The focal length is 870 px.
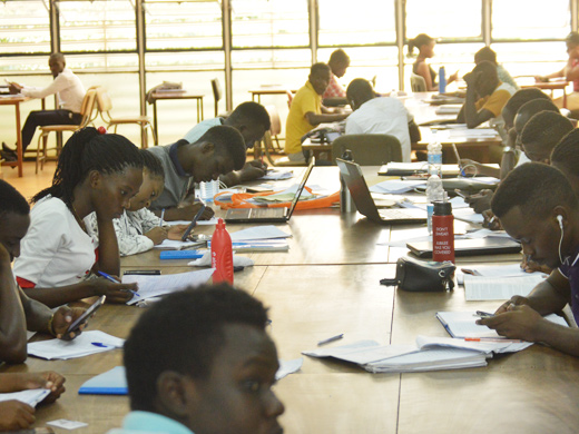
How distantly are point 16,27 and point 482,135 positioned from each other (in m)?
7.31

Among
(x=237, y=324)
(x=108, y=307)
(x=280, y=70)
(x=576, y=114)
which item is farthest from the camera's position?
(x=280, y=70)

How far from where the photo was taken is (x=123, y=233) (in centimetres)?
328

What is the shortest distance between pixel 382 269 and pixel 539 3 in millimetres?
9370

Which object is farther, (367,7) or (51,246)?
(367,7)

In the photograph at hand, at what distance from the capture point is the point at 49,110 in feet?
33.4

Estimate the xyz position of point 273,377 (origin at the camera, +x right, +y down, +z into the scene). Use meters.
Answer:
(-0.02, 0.21, 1.15)

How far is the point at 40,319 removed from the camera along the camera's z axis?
2.26 metres

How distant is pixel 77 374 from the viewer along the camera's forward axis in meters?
1.86

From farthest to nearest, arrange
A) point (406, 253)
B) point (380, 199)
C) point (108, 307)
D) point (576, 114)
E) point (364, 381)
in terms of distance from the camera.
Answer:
1. point (576, 114)
2. point (380, 199)
3. point (406, 253)
4. point (108, 307)
5. point (364, 381)

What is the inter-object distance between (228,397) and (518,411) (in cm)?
75

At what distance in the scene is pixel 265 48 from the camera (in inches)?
447

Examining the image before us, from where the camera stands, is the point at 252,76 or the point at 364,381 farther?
the point at 252,76

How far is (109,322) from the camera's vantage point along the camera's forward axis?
7.44ft

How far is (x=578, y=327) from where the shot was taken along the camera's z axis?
2.13 metres

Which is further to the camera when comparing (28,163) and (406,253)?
(28,163)

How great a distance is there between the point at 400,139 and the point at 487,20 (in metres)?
5.90

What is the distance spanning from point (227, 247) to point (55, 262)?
0.54 meters

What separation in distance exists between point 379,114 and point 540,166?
382 cm

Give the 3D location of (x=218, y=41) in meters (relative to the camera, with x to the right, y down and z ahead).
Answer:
(-0.92, -2.29, 11.37)

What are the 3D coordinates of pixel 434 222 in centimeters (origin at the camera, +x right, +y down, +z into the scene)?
(46, 2, 279)

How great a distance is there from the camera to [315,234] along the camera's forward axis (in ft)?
11.3

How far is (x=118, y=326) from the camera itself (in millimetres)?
2223
